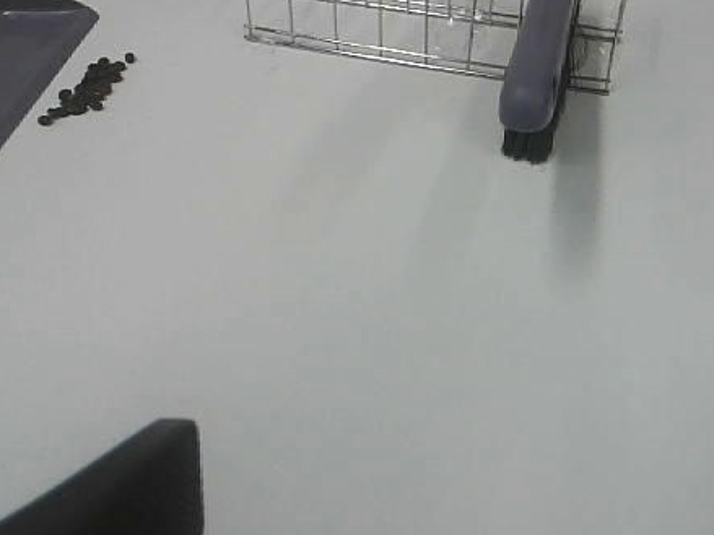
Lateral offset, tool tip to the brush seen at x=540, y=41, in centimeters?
right 4.5
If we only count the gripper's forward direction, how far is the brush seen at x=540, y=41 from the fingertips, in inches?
15.6
